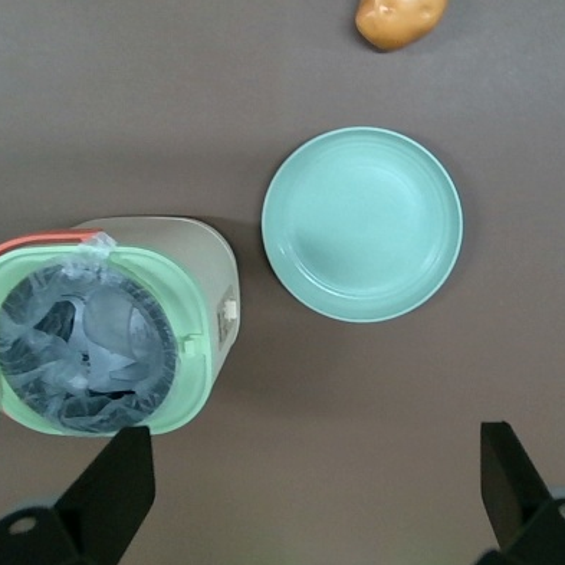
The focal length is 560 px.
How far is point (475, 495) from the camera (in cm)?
64.4
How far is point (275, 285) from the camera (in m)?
0.592
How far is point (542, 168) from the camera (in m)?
0.558
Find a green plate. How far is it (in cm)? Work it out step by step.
Location: (361, 216)
Opposite edges: (292, 154), (431, 294)
Size in pixels = sqrt((431 - 292)^2 + (294 - 154)^2) = 197 px
Physical size ≈ 19.9 cm
Distance = focal length * physical size / size in pixels = 560 * 19.9 / 197 = 56.6 cm
